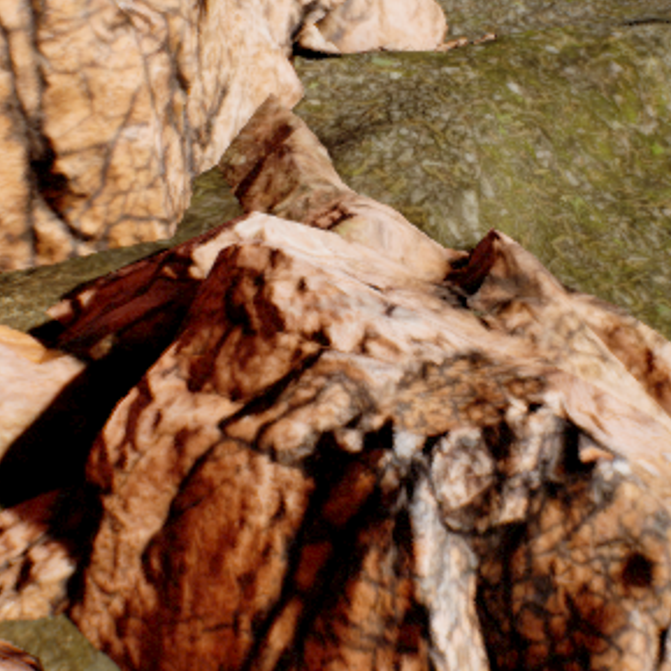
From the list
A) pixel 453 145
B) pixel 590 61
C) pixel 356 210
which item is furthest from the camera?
pixel 590 61

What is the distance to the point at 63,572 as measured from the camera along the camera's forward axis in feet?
56.8

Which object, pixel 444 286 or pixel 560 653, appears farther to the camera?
pixel 444 286

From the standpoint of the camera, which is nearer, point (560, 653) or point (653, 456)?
point (560, 653)

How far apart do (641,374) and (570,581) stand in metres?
13.8

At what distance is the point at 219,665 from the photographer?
598 inches

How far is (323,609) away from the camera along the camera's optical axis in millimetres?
14404

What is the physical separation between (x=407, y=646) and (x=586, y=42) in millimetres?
45493

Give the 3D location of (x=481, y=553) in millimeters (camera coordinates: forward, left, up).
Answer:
(14664, -2805, -3886)

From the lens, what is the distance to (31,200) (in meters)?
26.0

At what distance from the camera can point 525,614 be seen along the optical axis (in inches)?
552

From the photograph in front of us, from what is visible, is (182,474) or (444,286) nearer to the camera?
(182,474)

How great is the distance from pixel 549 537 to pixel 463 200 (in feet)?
70.5

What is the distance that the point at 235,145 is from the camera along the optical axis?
115 ft

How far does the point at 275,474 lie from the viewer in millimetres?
15802

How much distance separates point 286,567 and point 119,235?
1743 centimetres

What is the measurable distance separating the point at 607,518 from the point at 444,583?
3159 millimetres

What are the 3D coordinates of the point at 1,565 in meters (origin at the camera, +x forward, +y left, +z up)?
(17.75, 6.71, -4.43)

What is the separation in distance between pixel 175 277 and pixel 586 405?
1281cm

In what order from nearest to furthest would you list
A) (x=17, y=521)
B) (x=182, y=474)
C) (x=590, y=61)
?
(x=182, y=474)
(x=17, y=521)
(x=590, y=61)

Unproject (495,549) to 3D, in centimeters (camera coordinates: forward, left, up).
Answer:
(1474, -309, -384)

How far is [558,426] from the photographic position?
49.1 ft

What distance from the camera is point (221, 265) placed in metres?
19.9
